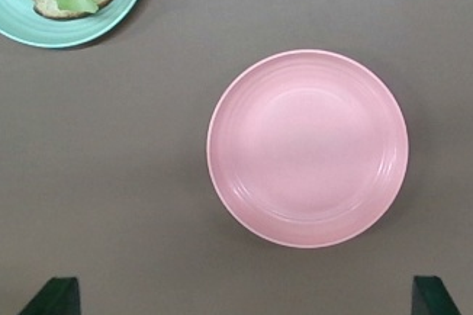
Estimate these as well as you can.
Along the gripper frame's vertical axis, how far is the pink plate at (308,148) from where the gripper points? down: 4.7cm
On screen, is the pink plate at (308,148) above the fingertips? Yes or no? yes
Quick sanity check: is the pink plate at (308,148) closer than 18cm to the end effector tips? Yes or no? no
